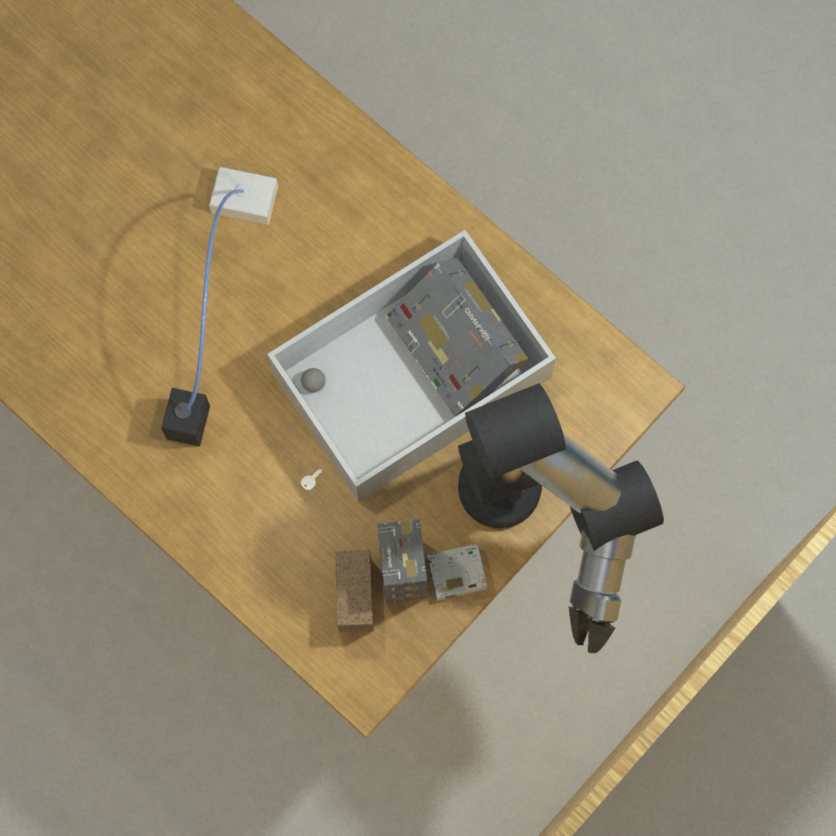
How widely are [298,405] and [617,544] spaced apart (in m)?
0.607

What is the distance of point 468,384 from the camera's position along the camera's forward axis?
326.0cm

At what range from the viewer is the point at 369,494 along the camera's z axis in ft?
10.809

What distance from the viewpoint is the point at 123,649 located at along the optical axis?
3.970 m

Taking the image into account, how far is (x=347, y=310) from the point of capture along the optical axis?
3.258m

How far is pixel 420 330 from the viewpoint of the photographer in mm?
3296

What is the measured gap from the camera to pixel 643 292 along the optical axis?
4.150 m

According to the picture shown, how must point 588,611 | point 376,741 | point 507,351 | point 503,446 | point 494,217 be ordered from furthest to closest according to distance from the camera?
point 494,217
point 376,741
point 507,351
point 588,611
point 503,446

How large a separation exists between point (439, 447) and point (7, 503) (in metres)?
1.137

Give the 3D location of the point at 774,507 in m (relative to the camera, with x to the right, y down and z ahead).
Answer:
(0.711, 0.177, 4.039)

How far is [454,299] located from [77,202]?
26.87 inches

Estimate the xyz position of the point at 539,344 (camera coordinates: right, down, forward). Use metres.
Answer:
(0.195, -0.117, 3.243)

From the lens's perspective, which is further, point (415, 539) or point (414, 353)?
point (414, 353)

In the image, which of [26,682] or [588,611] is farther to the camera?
[26,682]

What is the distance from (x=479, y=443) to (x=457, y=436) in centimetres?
45.7

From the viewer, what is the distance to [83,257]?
340.0 centimetres

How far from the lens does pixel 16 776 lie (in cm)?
390.9

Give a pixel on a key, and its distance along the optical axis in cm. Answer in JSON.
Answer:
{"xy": [310, 481], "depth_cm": 330.2}
